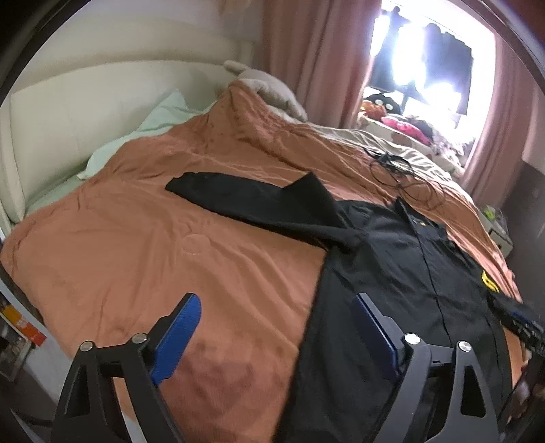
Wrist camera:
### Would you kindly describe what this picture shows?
A bedroom is seen from above a gripper, with a black garment spread out on a bed, curtains at a bright window and clothes hanging in front of it.

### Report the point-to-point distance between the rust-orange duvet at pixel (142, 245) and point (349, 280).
about 36.0 centimetres

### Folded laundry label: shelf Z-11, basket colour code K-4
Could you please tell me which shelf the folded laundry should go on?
The folded laundry should go on shelf Z-11.

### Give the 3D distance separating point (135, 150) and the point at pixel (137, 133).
about 20.2 centimetres

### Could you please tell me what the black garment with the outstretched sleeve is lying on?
The bed's orange-brown cover

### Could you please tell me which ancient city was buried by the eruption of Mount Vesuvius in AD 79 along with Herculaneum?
Pompeii

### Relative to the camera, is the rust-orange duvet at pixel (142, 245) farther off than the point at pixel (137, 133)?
no

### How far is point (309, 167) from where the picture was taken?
about 70.0 centimetres

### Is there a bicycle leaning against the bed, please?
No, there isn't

